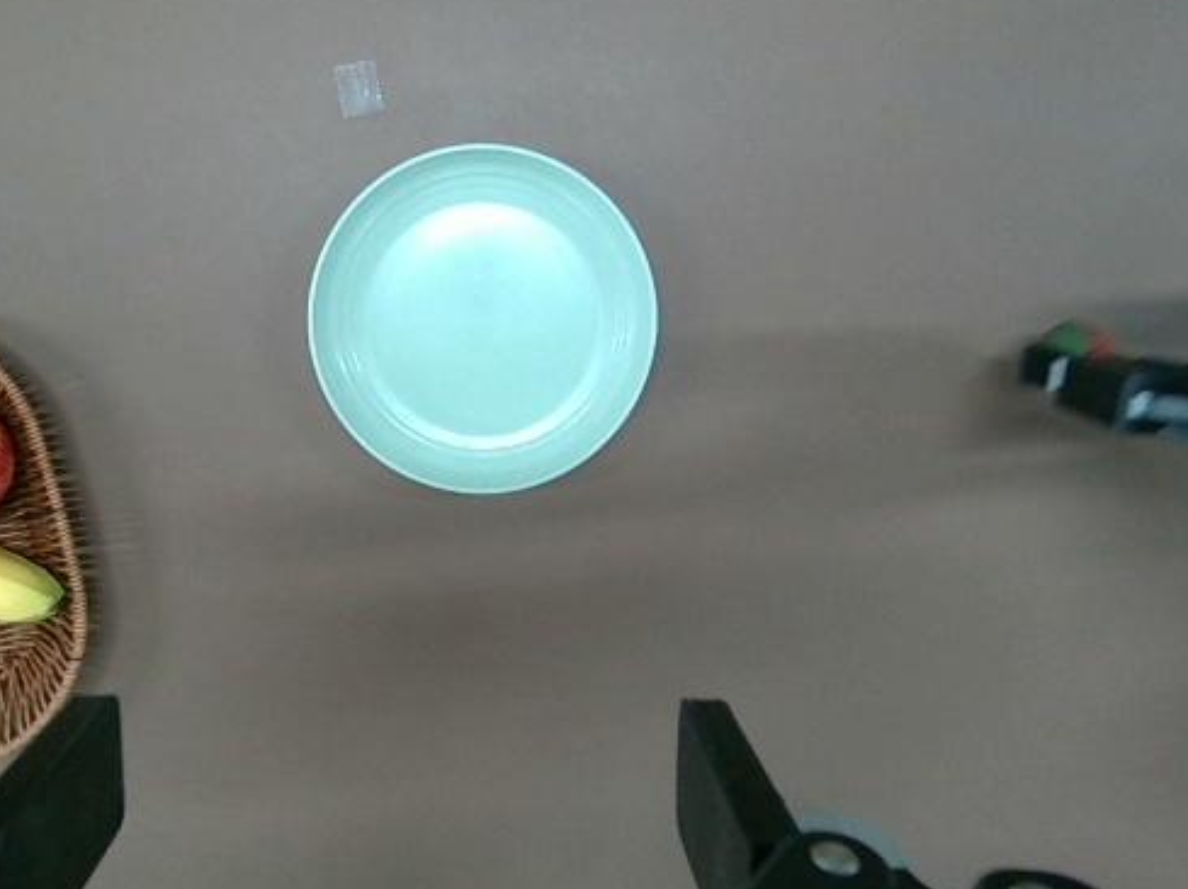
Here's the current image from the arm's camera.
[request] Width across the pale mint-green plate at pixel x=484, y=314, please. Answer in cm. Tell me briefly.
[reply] roughly 19.5cm
